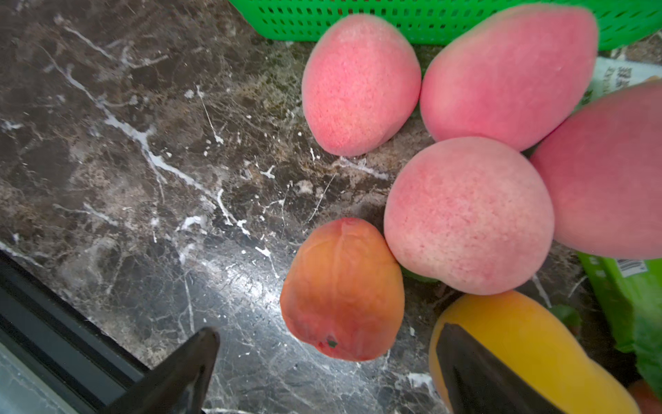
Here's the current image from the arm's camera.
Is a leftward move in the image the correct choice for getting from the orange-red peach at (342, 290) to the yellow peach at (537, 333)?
No
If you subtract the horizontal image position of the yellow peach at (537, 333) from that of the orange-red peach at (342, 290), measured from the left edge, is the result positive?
No
